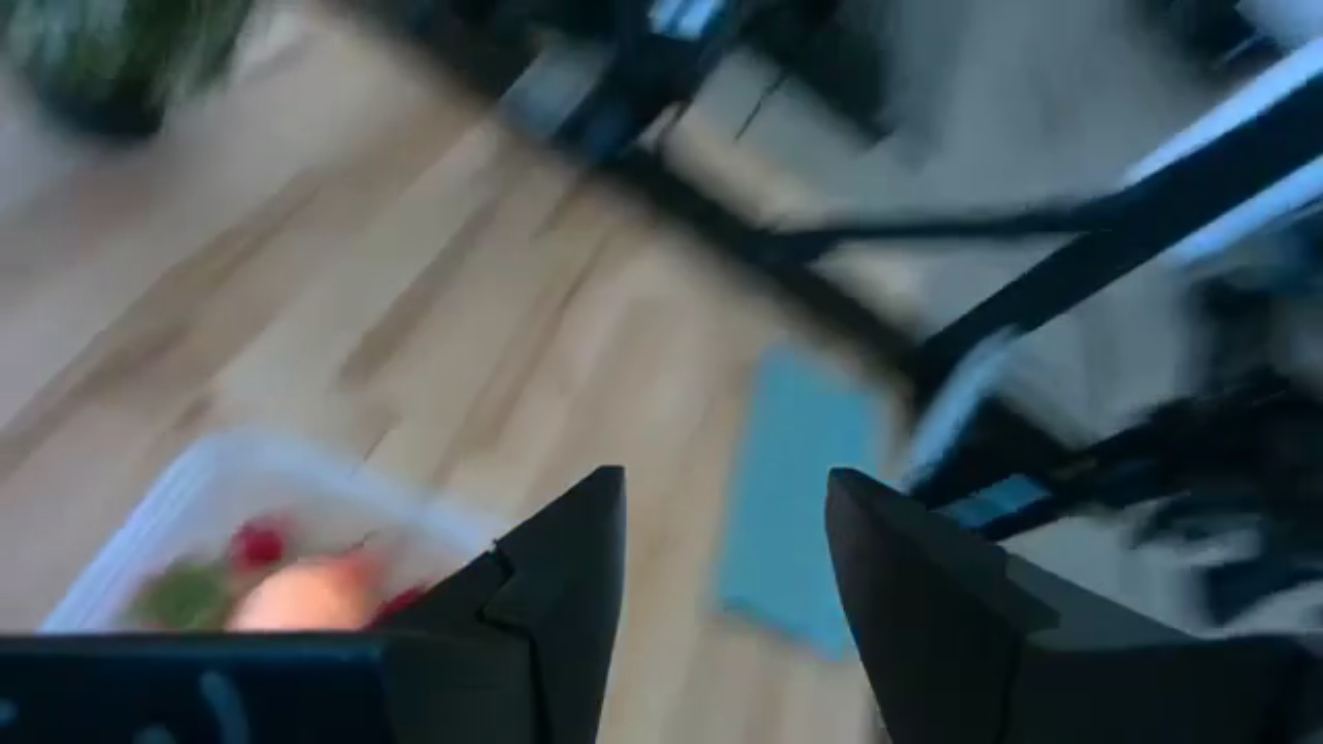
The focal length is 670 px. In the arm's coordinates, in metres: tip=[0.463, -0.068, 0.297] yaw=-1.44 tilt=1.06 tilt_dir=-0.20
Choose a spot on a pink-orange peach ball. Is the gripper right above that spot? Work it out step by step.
Pink-orange peach ball: pixel (300, 602)
Spot straight below the gripper: (387, 729)
Error right in the image ≈ -0.052 m
Error up in the image ≈ 0.041 m
Image right, in the arm's axes = (cos(yaw), sin(yaw)) = (cos(-1.44), sin(-1.44)) = (0.130, -0.991)
Image up, in the arm's axes = (-sin(yaw), cos(yaw)) = (0.991, 0.130)
Move = error right × image right + error up × image up = -0.052 × (0.130, -0.991) + 0.041 × (0.991, 0.130) = (0.034, 0.057) m
Target = tip + move = (0.463, -0.068) + (0.034, 0.057) = (0.497, -0.011) m
Distance to move = √(0.034² + 0.057²) = 0.066 m
Lined up (within 0.02 m)? 0.066 ≥ 0.02, so no
